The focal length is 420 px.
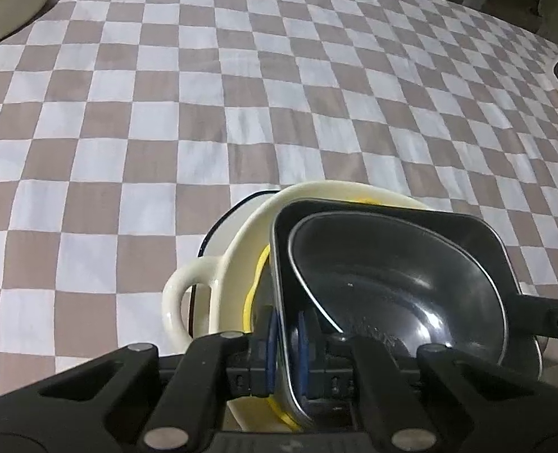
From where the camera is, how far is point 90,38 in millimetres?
345

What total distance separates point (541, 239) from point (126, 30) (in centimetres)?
46.4

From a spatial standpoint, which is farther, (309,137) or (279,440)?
(309,137)

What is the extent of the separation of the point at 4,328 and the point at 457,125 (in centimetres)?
44.6

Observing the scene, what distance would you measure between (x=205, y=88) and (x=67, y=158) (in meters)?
0.134

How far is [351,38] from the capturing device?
1.455 ft

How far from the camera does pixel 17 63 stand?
30.9 centimetres

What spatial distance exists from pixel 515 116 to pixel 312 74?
0.917ft

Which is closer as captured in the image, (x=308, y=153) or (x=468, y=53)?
(x=308, y=153)

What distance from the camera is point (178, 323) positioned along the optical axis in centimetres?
17.2

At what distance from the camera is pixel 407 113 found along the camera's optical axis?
1.306 ft

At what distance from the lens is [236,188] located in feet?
0.986

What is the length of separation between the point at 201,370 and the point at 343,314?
108mm

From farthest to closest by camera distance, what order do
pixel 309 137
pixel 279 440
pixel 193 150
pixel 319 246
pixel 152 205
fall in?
pixel 309 137 → pixel 193 150 → pixel 152 205 → pixel 319 246 → pixel 279 440

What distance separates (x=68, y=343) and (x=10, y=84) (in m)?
0.234

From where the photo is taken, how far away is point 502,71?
52.2cm

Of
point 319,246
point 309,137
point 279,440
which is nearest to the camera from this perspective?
point 279,440

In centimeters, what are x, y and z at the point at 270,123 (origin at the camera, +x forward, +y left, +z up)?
(34.1, 0.8, 8.5)

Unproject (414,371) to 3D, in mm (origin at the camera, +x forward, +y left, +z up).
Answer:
(91, -32, -34)

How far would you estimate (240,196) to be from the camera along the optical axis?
0.298m

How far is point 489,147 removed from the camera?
16.17 inches

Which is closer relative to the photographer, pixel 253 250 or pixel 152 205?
pixel 253 250

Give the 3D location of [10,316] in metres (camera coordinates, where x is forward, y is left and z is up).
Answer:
(0.212, 0.162, -0.055)
